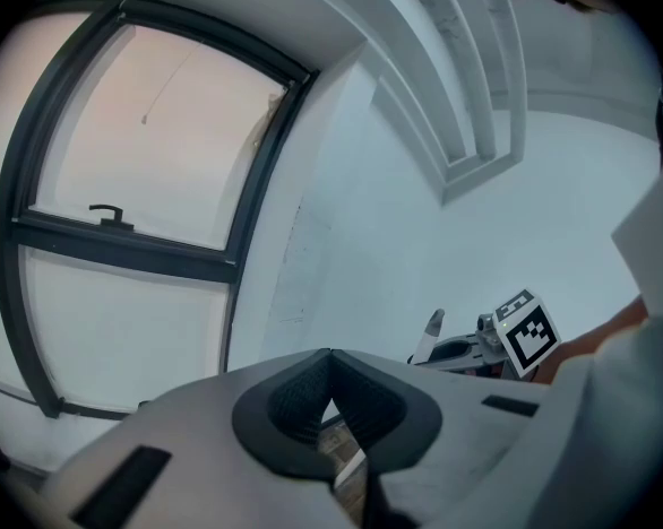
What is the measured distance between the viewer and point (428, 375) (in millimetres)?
62

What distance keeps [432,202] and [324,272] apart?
34.91 inches

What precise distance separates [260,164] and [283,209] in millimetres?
272

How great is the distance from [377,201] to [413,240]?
0.392 m

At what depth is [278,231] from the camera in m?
0.403

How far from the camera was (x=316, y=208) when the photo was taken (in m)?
0.386

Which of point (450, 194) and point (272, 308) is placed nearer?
point (272, 308)

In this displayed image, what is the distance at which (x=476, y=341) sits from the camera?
188mm

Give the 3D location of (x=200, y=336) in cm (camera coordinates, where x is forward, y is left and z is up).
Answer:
(56.1, 52.7, -28.9)

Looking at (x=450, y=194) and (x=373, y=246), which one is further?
(x=450, y=194)

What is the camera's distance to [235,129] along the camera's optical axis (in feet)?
1.560

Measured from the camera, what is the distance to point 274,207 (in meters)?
0.454

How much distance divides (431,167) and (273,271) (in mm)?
1052

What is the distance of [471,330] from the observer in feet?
2.726

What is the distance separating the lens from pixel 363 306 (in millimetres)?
705

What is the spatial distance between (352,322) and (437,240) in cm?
85.3

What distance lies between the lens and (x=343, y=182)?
41.9 centimetres

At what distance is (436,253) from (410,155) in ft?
2.205

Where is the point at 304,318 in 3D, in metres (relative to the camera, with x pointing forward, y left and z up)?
(0.508, 0.082, -0.165)

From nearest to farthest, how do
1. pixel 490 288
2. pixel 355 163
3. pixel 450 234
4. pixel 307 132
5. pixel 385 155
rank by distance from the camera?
pixel 307 132, pixel 355 163, pixel 385 155, pixel 490 288, pixel 450 234

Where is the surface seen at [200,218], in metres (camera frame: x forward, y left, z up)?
(0.499, 0.451, 0.160)

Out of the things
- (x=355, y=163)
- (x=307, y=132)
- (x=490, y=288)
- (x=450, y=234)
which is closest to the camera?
(x=307, y=132)

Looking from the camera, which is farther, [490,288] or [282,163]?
[490,288]
